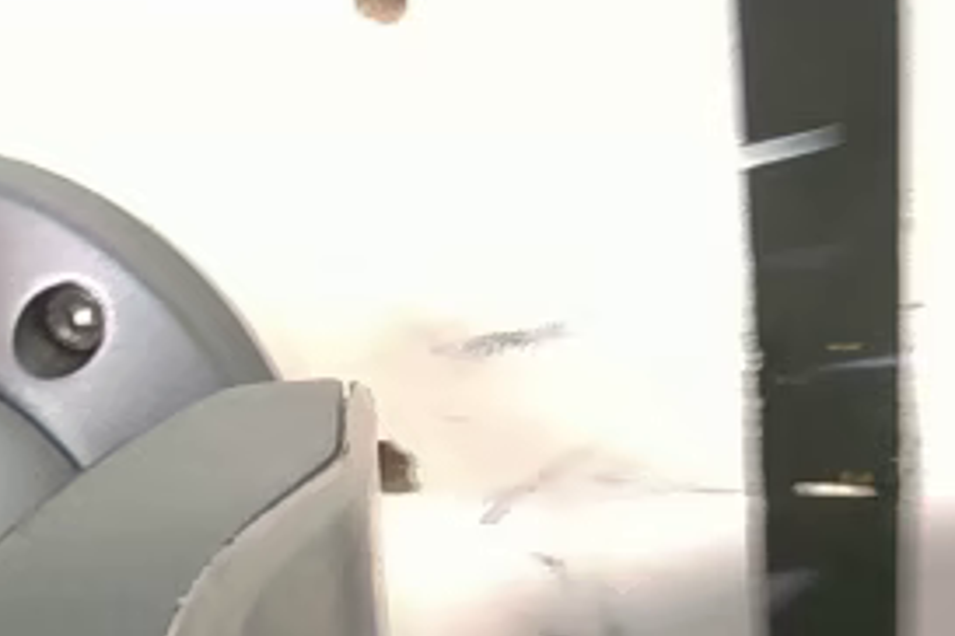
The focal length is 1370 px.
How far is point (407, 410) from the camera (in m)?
0.202
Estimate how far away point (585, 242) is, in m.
0.181
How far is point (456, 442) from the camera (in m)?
0.202
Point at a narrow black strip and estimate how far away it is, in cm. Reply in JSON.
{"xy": [820, 347], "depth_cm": 17.9}
